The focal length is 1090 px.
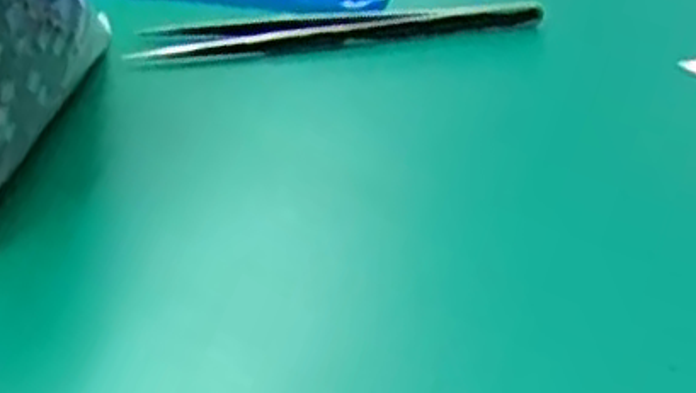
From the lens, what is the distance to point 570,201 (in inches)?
17.45

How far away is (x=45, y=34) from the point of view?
297mm

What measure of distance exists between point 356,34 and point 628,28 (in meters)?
0.477

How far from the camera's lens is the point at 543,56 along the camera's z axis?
0.370 m

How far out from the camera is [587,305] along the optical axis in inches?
18.63

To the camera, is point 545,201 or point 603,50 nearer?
point 545,201

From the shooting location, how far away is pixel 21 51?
0.946ft

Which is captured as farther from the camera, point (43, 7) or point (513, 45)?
point (513, 45)

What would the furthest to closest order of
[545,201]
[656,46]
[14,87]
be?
[656,46], [545,201], [14,87]

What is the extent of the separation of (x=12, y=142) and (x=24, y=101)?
0.012 m

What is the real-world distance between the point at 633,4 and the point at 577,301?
0.358 m

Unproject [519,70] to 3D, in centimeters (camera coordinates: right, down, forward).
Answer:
(5.9, -4.3, 37.5)

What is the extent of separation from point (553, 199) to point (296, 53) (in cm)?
13.5

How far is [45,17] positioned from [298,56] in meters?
0.092

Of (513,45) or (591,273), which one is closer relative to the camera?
(513,45)

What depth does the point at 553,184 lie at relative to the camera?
0.429 m

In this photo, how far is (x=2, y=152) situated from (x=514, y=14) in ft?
0.539

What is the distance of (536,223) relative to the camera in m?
0.446

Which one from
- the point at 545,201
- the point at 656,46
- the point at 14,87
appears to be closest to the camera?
the point at 14,87

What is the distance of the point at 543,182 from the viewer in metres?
0.428

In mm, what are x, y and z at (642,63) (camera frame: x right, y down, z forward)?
(211, -95, 790)

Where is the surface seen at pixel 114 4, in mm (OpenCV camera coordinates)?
(-83, -69, 386)

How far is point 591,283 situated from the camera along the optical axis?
0.468 m
